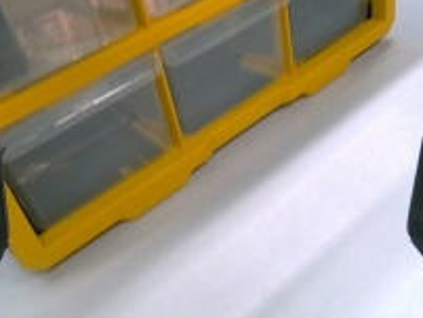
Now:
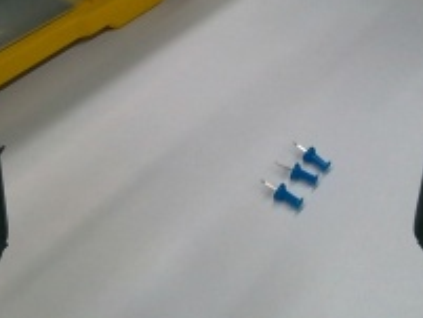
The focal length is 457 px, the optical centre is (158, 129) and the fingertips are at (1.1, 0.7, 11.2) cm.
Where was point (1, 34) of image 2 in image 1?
[219, 104]
